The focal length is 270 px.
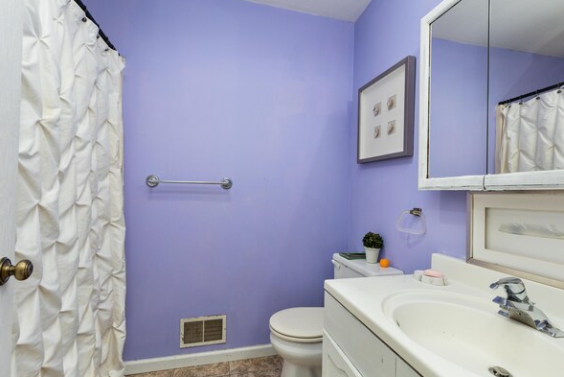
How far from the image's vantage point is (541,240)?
0.74m

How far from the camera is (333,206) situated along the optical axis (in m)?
1.83

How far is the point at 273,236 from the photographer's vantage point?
173 centimetres

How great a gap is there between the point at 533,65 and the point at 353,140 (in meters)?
1.10

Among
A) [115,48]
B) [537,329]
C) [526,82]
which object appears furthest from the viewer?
[115,48]

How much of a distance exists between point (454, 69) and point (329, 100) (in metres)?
0.88

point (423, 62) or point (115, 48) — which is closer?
point (423, 62)

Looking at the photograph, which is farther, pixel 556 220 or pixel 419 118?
pixel 419 118

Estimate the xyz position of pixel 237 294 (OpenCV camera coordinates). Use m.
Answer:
(-0.27, 0.66, 1.69)

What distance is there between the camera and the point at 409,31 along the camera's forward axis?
1.29 m

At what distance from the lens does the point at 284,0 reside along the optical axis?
1.66 metres

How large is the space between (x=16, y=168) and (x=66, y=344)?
0.66 metres

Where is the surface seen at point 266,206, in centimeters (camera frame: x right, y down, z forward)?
(-10, 12, 172)

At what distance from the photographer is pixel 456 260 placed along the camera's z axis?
98cm

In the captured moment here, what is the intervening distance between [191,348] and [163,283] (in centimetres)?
44

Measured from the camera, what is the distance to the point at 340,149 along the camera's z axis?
1.84m

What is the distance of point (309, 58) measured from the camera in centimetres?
178

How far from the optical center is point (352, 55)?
72.5 inches

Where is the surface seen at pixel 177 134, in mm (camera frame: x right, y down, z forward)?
(-612, -315, 1605)

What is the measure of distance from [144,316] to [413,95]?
1.85 metres

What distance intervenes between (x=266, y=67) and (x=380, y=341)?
159 cm

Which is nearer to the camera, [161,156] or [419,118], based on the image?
[419,118]

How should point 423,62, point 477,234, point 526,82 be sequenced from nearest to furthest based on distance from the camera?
point 526,82 < point 477,234 < point 423,62
